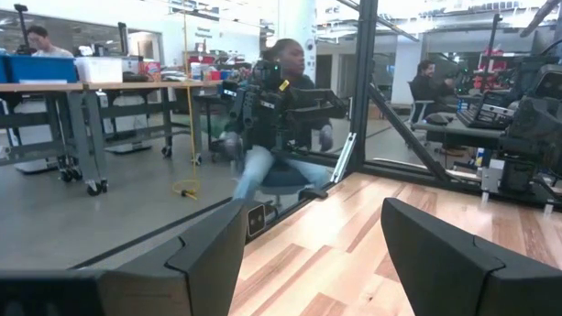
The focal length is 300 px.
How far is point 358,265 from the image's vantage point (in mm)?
418

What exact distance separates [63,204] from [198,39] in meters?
2.724

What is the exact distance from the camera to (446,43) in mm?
3984

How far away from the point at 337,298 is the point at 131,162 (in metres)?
4.056

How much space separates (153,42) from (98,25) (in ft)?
2.091

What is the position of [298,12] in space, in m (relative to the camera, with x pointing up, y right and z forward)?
(1.772, 0.214, 3.604)

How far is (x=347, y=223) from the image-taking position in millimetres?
538

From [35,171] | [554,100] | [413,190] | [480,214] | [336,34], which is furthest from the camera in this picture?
[336,34]

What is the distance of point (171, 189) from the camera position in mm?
3070

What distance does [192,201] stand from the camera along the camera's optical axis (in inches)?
111.06

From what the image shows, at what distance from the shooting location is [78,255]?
1.960m

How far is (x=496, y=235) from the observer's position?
0.491 meters

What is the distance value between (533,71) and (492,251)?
2.110 ft

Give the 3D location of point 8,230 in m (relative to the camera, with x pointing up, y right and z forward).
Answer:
(-0.542, -2.037, 2.241)

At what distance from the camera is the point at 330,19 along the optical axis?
4114 millimetres

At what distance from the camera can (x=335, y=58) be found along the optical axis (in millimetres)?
4095

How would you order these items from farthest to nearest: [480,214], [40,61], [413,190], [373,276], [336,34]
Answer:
[336,34] > [40,61] > [413,190] > [480,214] > [373,276]

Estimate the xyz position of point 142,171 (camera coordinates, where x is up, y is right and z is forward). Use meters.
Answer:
(-0.164, -1.652, 3.572)

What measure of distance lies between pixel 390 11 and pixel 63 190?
4.525 meters

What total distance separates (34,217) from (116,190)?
69.8 centimetres

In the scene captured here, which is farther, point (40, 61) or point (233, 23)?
point (233, 23)

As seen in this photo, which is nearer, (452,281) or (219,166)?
(452,281)

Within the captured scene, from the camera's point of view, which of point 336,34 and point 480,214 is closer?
point 480,214
